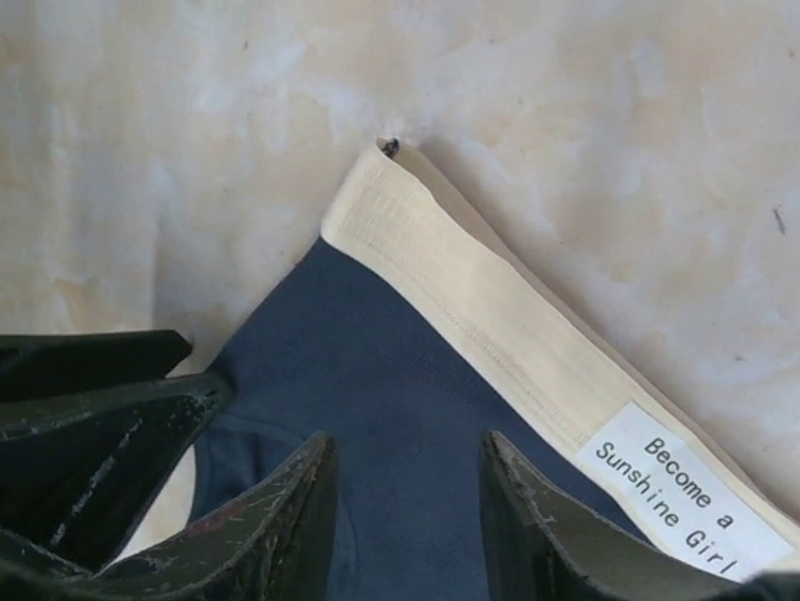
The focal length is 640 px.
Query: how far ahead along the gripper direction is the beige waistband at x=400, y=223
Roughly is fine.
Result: 3 inches
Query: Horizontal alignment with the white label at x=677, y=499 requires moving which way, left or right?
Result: right
